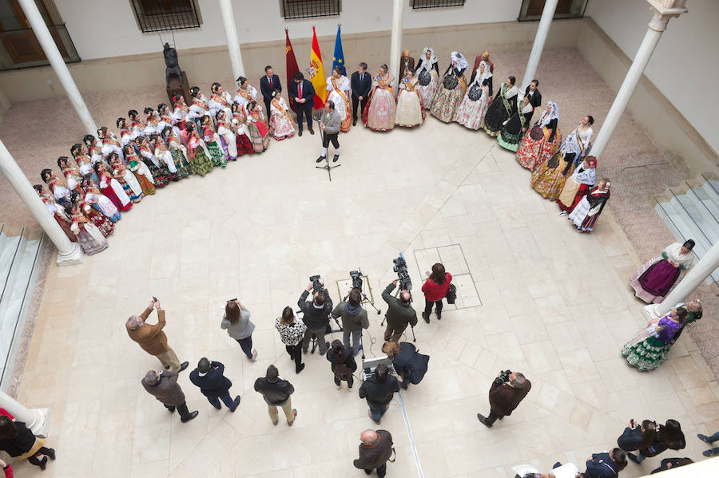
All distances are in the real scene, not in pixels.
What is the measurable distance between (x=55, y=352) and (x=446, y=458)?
5554 millimetres

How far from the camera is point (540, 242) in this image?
28.6 feet

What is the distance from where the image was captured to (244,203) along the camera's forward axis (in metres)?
9.29

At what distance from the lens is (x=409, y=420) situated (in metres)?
6.70

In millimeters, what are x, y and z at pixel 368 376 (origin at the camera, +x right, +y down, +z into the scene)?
(114, 1708, 6457)

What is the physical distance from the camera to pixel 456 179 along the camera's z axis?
9.70 meters

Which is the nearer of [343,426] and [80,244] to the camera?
[343,426]

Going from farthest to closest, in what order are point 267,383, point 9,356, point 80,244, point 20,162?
point 20,162 > point 80,244 > point 9,356 > point 267,383

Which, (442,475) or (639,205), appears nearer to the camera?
(442,475)

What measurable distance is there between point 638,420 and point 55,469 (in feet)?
23.9

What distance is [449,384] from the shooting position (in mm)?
7008

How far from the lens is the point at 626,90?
8328mm

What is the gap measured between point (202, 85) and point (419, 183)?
587cm

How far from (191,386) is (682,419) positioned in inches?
254

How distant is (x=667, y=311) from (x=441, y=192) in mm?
4028

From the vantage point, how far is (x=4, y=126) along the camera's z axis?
10945mm

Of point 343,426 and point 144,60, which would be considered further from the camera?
point 144,60

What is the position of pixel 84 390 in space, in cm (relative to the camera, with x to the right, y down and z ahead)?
(-369, 203, 696)

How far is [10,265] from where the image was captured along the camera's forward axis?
7.99 m

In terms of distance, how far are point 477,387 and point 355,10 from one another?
8709 mm

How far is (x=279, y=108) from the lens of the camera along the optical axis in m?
10.0

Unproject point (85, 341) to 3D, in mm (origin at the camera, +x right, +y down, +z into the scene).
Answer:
(-3939, 1468, 7457)

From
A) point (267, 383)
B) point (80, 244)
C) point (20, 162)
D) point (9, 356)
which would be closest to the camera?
point (267, 383)
